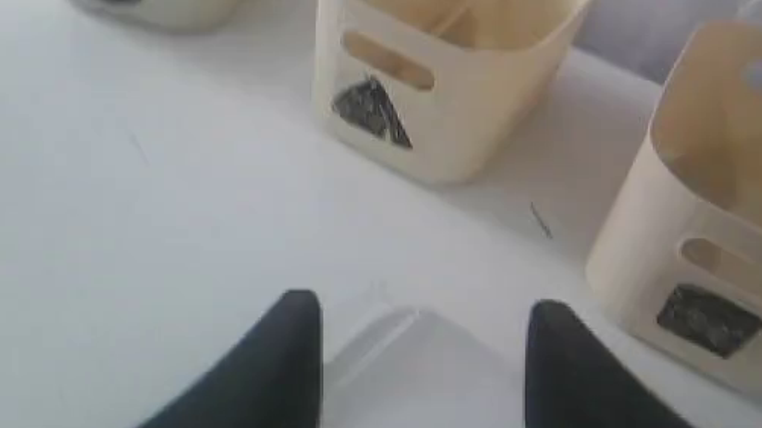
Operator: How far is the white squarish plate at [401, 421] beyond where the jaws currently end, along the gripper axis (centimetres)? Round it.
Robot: 26 centimetres
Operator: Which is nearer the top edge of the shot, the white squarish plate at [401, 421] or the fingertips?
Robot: The fingertips
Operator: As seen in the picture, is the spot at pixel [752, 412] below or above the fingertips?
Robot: Below
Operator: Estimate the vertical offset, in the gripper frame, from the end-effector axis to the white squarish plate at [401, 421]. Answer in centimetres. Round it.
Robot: 24 centimetres down
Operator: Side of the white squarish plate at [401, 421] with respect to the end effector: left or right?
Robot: Left
